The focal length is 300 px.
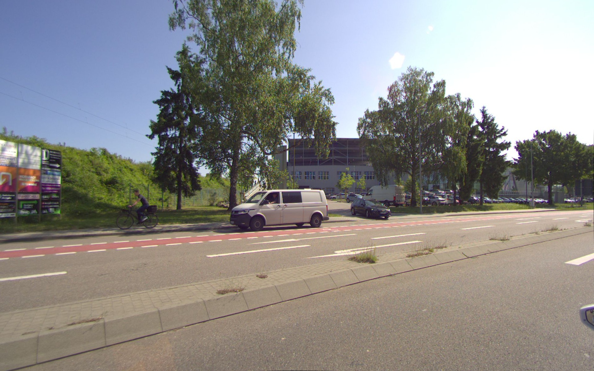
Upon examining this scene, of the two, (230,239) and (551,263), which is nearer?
(551,263)

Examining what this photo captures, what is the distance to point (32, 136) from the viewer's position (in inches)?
1026

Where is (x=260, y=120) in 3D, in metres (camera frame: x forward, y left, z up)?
(18.59, 2.36, 3.94)

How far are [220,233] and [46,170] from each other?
453 inches

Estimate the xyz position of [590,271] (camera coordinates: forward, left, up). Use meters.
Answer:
(5.78, -5.53, -1.53)

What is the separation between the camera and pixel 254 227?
14756mm

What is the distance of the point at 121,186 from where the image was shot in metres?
29.9

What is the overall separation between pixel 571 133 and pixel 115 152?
241ft

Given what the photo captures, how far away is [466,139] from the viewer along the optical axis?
3574 cm

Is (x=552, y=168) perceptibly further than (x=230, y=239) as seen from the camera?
Yes

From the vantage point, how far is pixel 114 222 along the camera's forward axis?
15.6m

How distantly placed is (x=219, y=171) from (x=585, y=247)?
23.1 m

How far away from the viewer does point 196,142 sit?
23675mm

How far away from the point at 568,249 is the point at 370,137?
93.1 feet

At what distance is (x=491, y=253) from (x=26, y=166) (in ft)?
65.6

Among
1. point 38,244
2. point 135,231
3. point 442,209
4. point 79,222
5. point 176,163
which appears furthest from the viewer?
point 442,209

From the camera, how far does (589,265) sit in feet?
20.7

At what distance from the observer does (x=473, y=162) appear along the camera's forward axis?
119ft

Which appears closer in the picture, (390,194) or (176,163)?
(176,163)

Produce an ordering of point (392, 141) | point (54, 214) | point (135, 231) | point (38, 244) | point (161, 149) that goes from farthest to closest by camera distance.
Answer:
point (392, 141)
point (161, 149)
point (54, 214)
point (135, 231)
point (38, 244)

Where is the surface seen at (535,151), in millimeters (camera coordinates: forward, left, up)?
(57069, -44335, 6479)

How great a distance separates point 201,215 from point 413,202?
82.5 ft

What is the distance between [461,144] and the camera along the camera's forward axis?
35.4m
